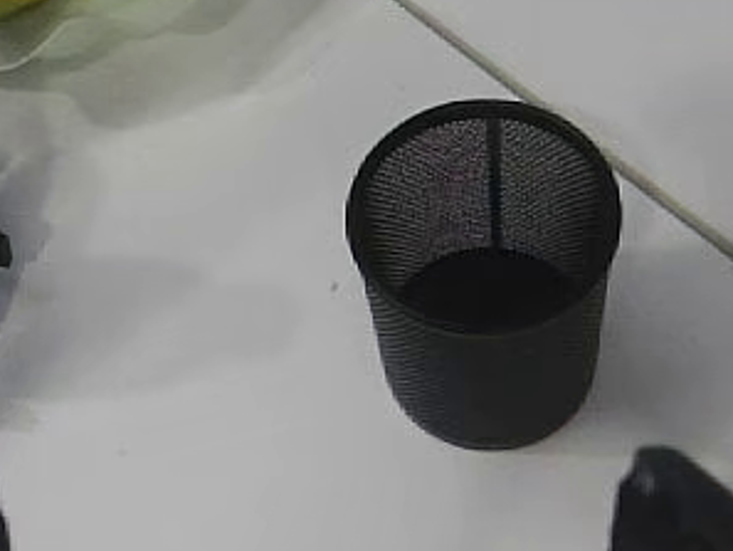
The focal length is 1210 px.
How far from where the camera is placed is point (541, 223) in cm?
44.2

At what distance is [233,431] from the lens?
0.459 meters

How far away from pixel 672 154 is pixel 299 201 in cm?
15.3

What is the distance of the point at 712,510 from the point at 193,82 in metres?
0.461

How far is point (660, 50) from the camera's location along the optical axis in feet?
1.708

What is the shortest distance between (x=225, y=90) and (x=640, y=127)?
0.589 ft

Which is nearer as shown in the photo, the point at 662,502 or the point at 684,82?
the point at 662,502

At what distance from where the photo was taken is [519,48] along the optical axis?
531 millimetres

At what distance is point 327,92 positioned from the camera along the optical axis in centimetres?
52.8

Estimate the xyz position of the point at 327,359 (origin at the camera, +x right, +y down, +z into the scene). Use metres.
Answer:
(-0.015, 0.032, 0.468)

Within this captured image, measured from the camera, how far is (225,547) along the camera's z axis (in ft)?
1.436

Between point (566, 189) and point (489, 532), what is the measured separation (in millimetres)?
123

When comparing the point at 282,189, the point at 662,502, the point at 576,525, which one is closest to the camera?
the point at 662,502

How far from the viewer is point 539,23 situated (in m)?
0.535

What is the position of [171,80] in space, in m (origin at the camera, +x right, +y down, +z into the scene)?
(-0.088, -0.088, 0.542)

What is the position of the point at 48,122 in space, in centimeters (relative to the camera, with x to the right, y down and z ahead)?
(-14.4, -6.9, 53.9)

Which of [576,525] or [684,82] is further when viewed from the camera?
[684,82]

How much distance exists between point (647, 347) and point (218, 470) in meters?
0.166

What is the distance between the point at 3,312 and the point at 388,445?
171 millimetres

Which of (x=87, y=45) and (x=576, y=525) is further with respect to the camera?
(x=87, y=45)

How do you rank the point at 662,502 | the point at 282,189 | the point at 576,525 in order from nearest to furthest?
the point at 662,502 < the point at 576,525 < the point at 282,189

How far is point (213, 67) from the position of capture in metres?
0.543

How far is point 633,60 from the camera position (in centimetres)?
52.0
